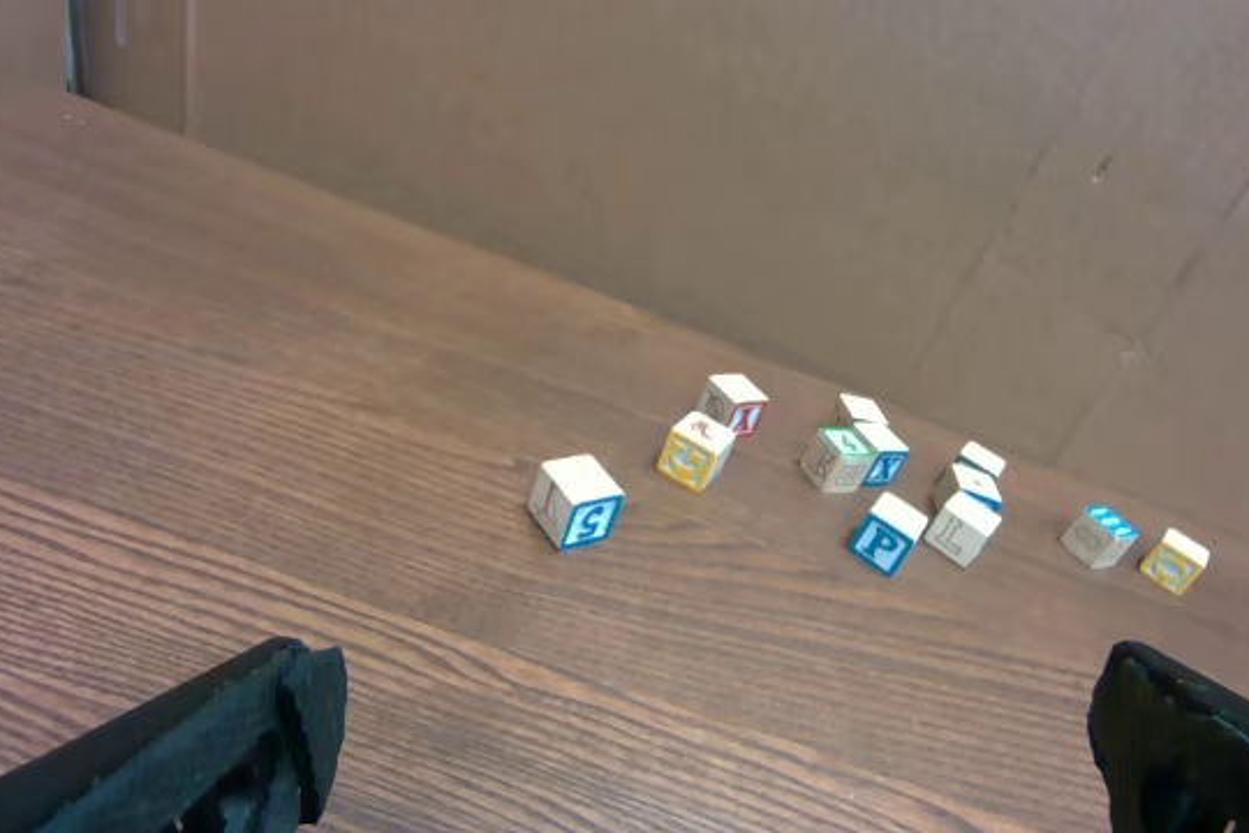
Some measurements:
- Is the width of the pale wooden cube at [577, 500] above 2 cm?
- Yes
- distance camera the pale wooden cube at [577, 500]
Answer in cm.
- 34.0 cm
